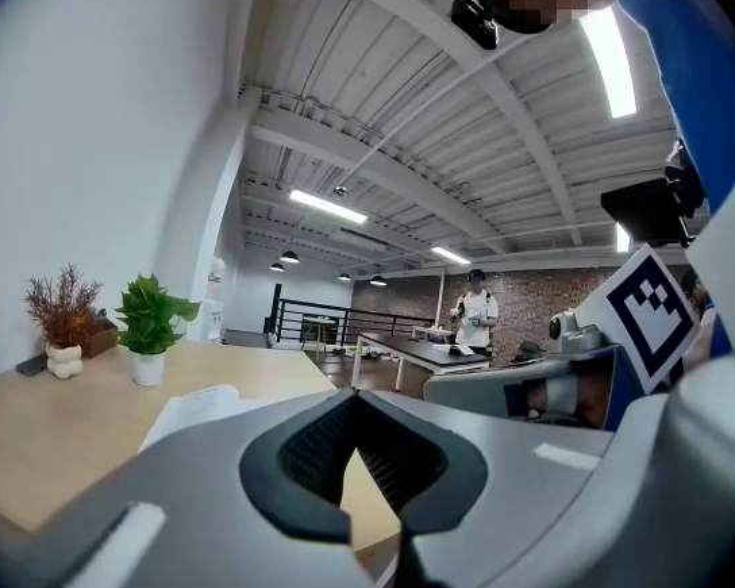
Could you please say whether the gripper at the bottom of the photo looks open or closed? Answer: The gripper looks nearly closed, with its dark fingertips coming together at the far end.
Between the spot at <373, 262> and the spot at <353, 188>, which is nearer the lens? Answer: spot at <353, 188>
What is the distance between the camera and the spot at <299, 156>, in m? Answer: 2.44
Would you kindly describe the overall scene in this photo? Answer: This is a wide-angle view of a large indoor workspace with a white beamed ceiling, bright strip lights and a brick wall at the back. A light wooden desk with plants and an open book or papers is on the left, while a person in a white top stands near a dark-topped table in the background. The grey and black gripper fills the foreground, and a black-and-white square marker is visible on the right.
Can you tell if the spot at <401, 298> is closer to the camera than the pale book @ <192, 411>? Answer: Nope
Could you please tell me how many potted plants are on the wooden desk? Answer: There are two potted plants on the desk.
